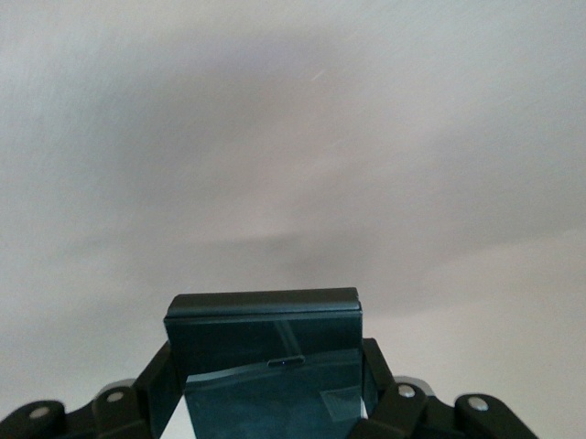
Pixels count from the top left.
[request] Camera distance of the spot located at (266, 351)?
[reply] Looks like 13.4 cm.
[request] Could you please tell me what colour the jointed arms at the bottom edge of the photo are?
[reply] Black
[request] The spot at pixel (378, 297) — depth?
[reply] The depth is 22.0 cm.
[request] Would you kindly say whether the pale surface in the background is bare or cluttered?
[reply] Bare
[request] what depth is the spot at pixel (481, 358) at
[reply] Somewhere near 24.6 cm.
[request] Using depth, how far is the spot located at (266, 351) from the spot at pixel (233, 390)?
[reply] My estimate is 2.3 cm.
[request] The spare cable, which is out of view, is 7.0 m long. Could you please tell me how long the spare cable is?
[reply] The spare cable is 7.0 m long.
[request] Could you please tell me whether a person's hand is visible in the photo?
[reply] No
